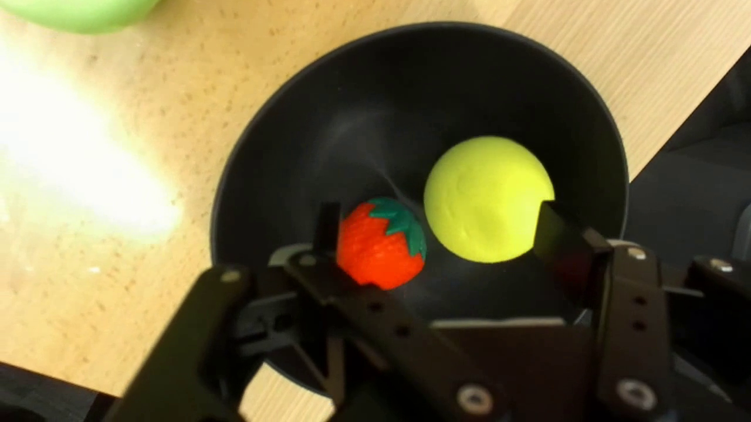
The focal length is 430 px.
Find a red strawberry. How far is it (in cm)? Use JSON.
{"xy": [382, 236], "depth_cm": 19.8}
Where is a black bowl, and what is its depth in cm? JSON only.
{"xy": [429, 85], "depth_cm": 19.9}
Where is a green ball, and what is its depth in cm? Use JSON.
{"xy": [92, 18], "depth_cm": 14.5}
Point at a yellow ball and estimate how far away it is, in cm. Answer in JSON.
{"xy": [489, 186], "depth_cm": 18.6}
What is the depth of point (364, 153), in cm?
21.9
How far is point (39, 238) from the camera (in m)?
0.211
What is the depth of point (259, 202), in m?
0.186
